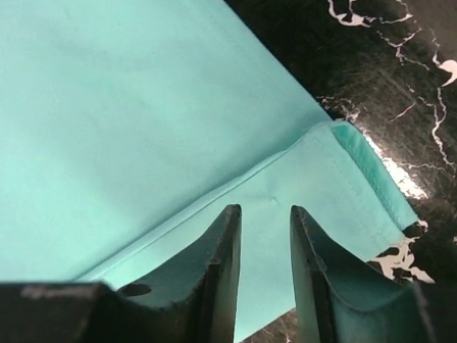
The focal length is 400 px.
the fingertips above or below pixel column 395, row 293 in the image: Above.
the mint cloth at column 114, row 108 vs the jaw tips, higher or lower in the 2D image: Higher.
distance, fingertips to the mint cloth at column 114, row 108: 13.1 centimetres.
